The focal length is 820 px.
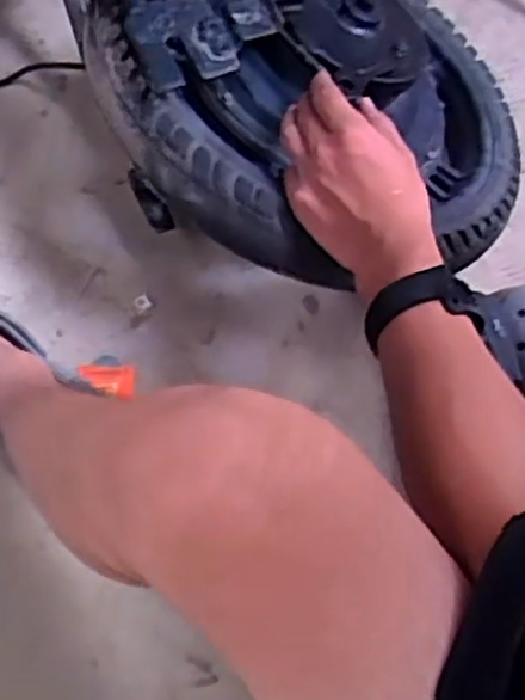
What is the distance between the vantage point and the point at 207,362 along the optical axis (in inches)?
29.21

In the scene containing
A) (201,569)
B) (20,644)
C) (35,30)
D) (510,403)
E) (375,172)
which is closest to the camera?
(201,569)

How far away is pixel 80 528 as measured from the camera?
0.36 m

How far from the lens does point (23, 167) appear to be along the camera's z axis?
821 millimetres

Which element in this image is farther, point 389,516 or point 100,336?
point 100,336

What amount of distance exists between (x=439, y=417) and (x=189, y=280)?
0.40 metres

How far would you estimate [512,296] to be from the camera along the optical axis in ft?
2.37

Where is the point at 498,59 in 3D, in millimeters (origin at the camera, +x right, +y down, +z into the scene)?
(242, -299, 903)

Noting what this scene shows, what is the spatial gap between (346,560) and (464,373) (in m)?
0.17

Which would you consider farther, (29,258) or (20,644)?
(29,258)

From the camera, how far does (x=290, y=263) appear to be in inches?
24.00

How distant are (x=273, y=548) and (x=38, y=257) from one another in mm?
550

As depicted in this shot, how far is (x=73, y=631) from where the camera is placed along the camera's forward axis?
0.63m

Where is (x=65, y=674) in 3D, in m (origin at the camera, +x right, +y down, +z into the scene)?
(-0.155, 0.255, 0.621)

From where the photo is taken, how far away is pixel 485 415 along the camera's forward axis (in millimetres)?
414

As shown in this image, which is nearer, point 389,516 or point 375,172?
point 389,516

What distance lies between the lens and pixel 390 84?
65.0cm

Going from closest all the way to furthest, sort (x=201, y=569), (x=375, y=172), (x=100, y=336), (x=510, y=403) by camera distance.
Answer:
1. (x=201, y=569)
2. (x=510, y=403)
3. (x=375, y=172)
4. (x=100, y=336)

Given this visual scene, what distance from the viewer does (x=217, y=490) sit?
0.946ft

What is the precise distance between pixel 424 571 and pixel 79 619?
0.41 meters

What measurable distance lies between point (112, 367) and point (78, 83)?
316 millimetres

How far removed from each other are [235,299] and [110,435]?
438 mm

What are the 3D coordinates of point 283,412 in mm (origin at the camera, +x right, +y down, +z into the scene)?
(8, 25, 320)
